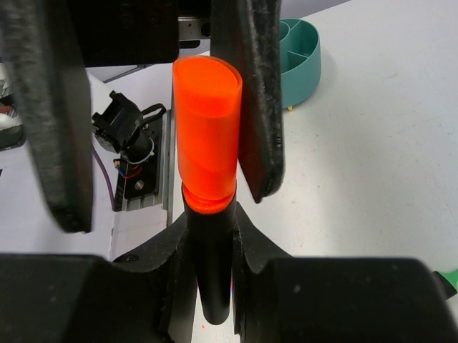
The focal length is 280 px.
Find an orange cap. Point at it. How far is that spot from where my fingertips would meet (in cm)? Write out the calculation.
Where the fingertips would meet: pixel (217, 206), depth ≈ 14.9 cm
Orange cap: pixel (207, 83), depth ≈ 6.2 cm
Forward = object depth − fingertip depth = 6.2 − 14.9 = -8.7 cm
Right of the fingertips ≈ 0.2 cm
Down from the fingertips ≈ -3.7 cm
Total distance = √(forward² + right² + down²) = √((-8.7)² + 0.2² + (-3.7)²) = 9.5 cm
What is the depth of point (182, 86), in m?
0.061
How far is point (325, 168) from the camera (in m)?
0.433
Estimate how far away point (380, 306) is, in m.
0.031
